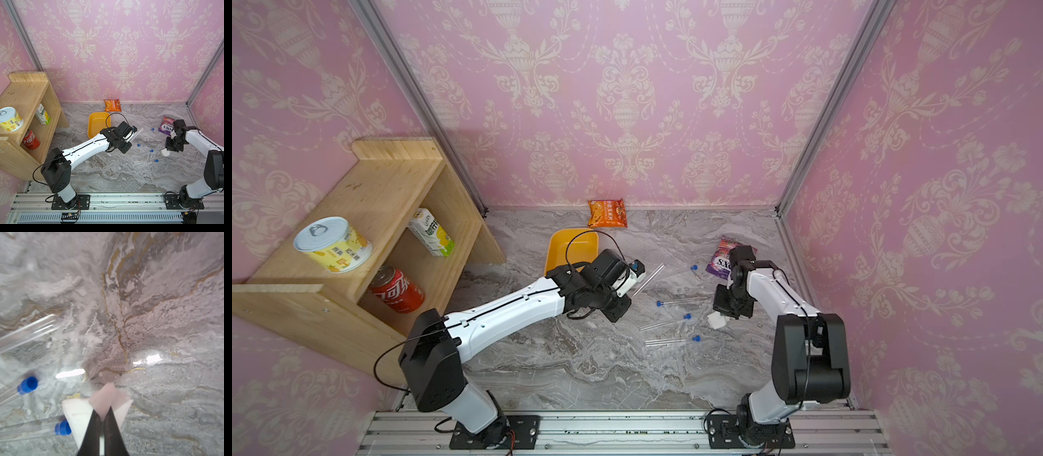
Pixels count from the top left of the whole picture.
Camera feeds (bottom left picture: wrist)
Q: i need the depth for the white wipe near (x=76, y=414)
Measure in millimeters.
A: Depth: 113 millimeters.
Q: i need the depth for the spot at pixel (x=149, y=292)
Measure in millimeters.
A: Depth: 105 millimeters.
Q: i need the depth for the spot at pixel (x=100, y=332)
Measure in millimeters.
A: Depth: 120 millimeters.
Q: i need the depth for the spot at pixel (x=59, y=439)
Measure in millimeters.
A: Depth: 185 millimeters.
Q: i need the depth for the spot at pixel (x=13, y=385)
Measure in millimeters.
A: Depth: 154 millimeters.
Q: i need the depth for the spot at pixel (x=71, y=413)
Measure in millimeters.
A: Depth: 116 millimeters.
